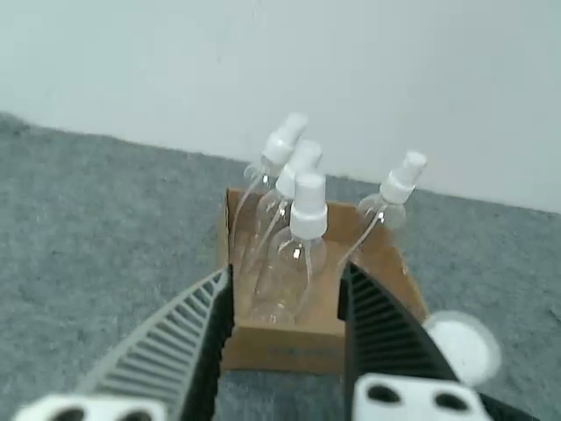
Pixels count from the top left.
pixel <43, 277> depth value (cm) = 32.3
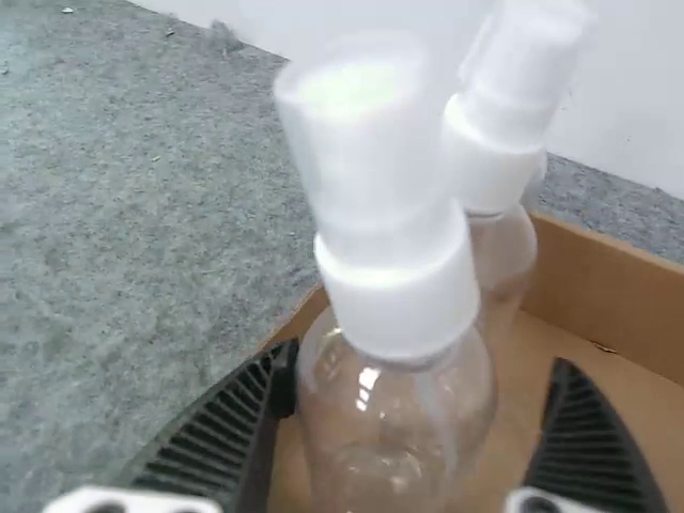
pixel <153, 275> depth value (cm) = 24.9
